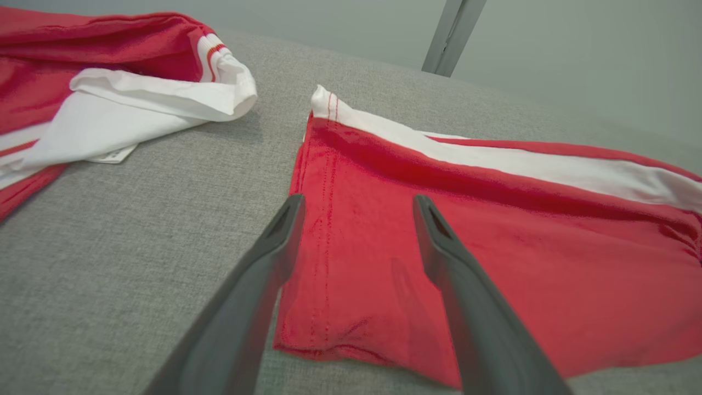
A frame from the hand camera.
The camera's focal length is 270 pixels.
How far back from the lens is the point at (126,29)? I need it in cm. ~16.2 cm.
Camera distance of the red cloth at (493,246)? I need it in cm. ~15.8 cm.
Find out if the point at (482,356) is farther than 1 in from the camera Yes.
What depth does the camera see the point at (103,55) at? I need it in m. ~0.163 m.
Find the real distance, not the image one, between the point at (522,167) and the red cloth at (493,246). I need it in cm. ~7.0 cm.
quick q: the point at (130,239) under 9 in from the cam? Yes.
